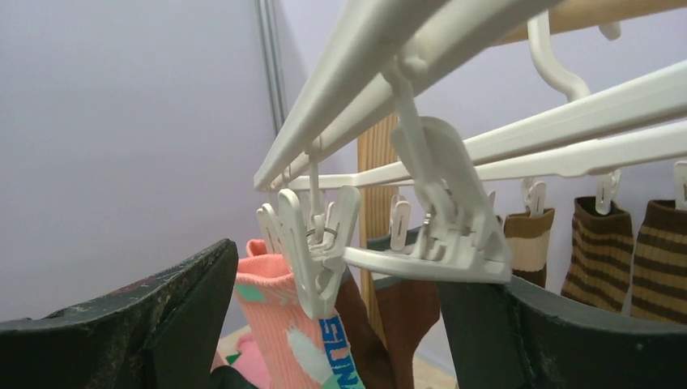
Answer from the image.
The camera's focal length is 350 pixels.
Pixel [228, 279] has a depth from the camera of 13.7 centimetres.
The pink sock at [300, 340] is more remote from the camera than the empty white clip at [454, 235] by 11.8 centimetres.
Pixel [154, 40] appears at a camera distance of 69.2 centimetres.
